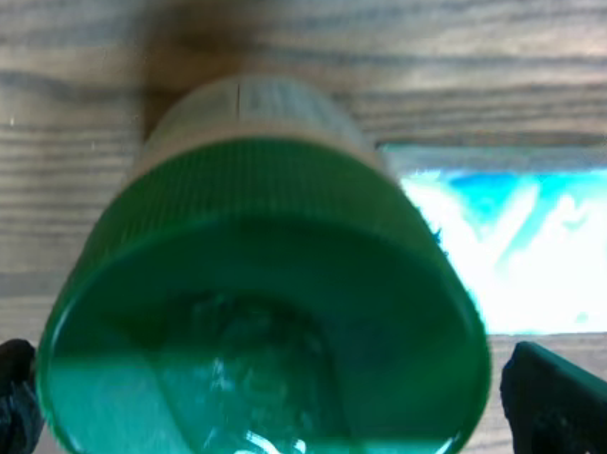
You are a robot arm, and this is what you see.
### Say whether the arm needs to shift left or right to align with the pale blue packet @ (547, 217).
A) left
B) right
B

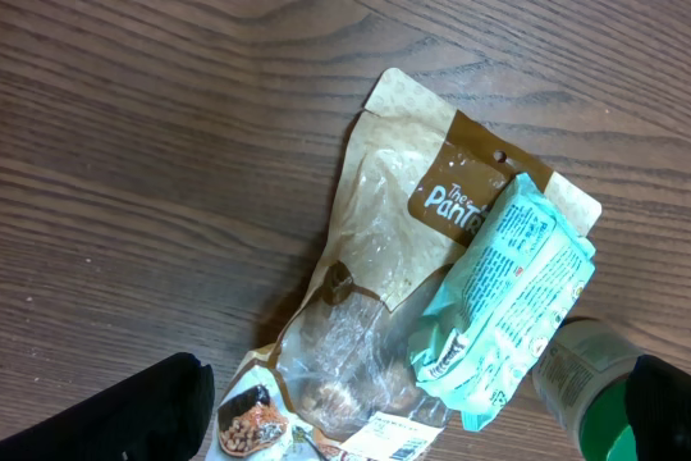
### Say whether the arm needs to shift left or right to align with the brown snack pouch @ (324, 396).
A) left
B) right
A

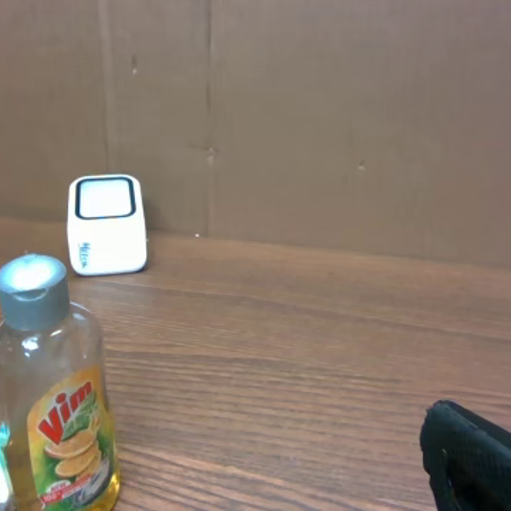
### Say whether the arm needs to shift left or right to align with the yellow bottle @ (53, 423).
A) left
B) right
A

